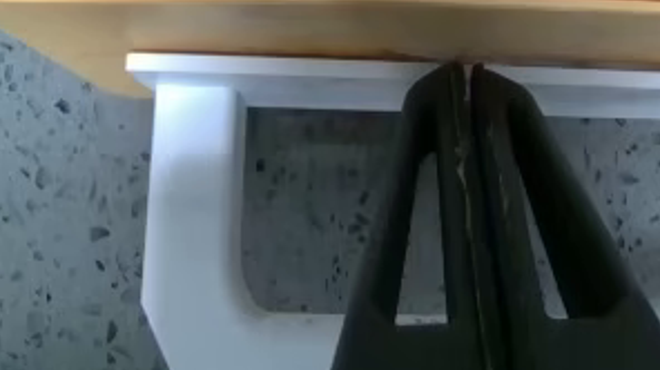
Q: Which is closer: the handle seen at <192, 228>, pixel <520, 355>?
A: Pixel <520, 355> is closer.
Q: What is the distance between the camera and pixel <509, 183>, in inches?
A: The camera is 3.9 inches from pixel <509, 183>.
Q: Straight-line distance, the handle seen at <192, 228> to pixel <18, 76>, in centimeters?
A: Around 7.2 centimeters, point to point.
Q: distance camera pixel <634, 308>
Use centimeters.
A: About 8.1 centimeters from the camera.
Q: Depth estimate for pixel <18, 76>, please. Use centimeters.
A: Somewhere near 17.5 centimeters.
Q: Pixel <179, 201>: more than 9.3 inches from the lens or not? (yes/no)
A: No.
